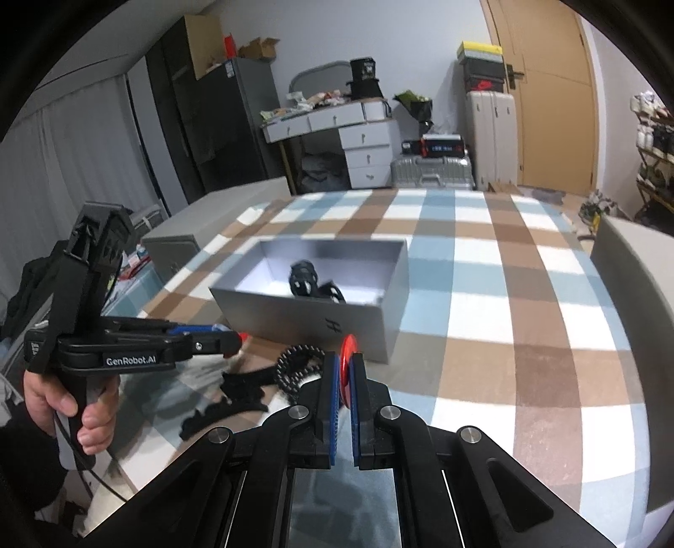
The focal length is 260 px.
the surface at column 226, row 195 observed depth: 72.1 cm
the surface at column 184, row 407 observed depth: 20.1 cm
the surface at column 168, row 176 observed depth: 227.8 cm
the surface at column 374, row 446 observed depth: 6.9 cm
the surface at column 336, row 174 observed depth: 187.7 cm
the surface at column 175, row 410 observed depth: 19.8 cm
